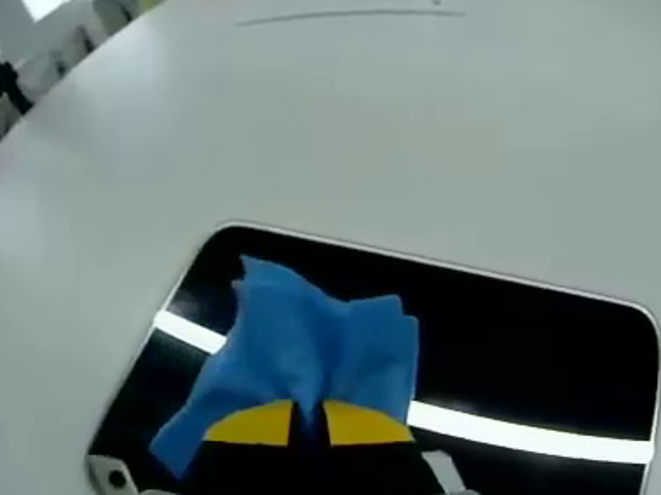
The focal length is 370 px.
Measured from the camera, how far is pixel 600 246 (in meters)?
0.145

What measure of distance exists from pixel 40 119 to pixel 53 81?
4.390 meters

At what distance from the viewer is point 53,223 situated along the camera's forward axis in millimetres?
250

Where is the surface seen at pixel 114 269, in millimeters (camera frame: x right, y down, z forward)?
(-135, 14, 202)

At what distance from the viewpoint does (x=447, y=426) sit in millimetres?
117

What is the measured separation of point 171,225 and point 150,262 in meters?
0.027

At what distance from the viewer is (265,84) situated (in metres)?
0.289

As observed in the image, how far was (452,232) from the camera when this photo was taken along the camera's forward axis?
6.66 inches

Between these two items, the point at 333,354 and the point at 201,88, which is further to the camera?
the point at 201,88

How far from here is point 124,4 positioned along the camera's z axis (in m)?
3.062

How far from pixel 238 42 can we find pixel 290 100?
0.182m

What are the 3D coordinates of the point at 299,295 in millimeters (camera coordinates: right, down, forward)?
(-11, 17, 129)

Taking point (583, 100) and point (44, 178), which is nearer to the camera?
point (583, 100)

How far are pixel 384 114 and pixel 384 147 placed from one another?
3.5 cm

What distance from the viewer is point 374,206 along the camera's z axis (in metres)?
0.188

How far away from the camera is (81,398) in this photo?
153mm

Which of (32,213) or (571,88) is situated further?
(32,213)

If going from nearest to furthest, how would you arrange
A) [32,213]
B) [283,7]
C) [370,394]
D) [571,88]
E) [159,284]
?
[370,394] < [159,284] < [571,88] < [32,213] < [283,7]

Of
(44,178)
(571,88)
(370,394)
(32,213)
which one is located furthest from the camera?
(44,178)

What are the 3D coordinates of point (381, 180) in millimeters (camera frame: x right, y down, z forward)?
(28, -36, 197)

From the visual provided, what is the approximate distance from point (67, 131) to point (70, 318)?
0.314 meters

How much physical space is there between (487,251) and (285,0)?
0.472 meters

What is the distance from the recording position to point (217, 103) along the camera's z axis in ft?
0.951
